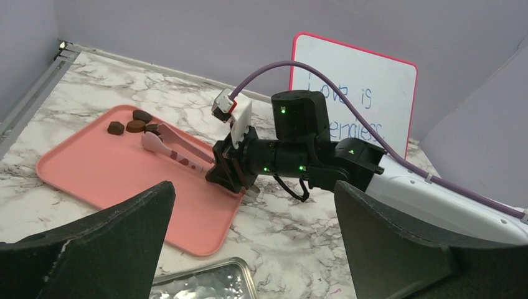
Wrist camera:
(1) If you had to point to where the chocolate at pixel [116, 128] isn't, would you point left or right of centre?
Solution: right
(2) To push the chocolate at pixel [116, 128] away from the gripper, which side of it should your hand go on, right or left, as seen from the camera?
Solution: right
